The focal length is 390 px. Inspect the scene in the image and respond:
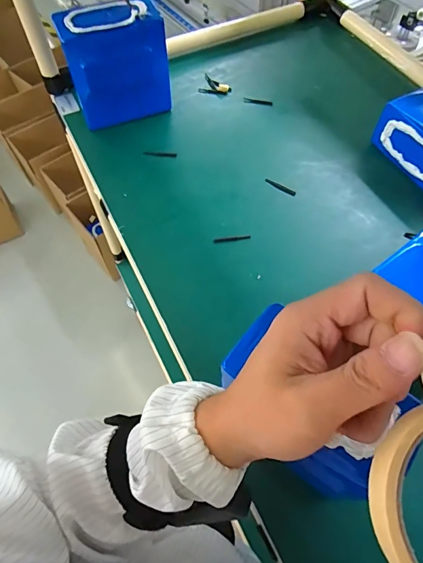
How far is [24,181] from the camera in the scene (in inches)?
75.20

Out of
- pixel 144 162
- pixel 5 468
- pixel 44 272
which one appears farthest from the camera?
pixel 44 272

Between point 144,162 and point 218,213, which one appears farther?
point 144,162

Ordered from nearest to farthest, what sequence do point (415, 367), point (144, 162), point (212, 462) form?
1. point (415, 367)
2. point (212, 462)
3. point (144, 162)

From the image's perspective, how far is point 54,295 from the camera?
1780mm

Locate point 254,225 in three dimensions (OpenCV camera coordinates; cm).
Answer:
(6.0, -7.8, 53.8)

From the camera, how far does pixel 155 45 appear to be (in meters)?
0.56

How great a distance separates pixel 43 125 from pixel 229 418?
1596 millimetres

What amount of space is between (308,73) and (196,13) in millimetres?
2099

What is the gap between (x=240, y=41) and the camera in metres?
0.72

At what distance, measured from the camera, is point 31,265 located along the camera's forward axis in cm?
171.0

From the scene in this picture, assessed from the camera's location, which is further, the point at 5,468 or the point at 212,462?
the point at 5,468

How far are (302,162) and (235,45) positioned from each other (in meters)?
0.30

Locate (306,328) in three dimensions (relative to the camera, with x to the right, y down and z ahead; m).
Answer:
(0.046, 0.023, 0.191)

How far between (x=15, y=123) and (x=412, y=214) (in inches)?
61.84

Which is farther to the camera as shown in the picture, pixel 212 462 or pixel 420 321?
pixel 212 462

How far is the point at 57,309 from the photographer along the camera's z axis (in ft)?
5.94

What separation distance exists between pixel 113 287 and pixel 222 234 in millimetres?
1379

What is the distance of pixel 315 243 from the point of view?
0.53m

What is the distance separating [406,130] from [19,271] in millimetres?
1620

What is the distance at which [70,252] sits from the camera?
1721 mm

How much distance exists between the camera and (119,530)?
0.28m

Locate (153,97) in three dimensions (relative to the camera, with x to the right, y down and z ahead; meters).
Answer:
(-0.093, -0.292, 0.616)
